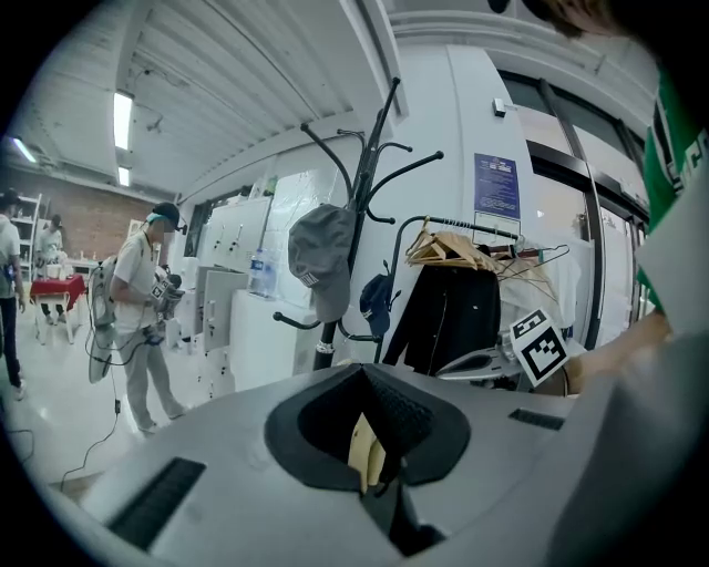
**Question:** Length of the straight line joining pixel (424,186) and pixel (471,255)?
(A) 37.4 centimetres (B) 67.1 centimetres
**Answer:** B

**Question:** Which of pixel (225,306) or pixel (424,186) is the shorter distance from the camera?
(A) pixel (225,306) (B) pixel (424,186)
**Answer:** A

**Question:** I'd like the distance from the camera to pixel (263,144).
(A) 319.2 centimetres (B) 156.7 centimetres (C) 37.7 centimetres (D) 76.9 centimetres
**Answer:** B

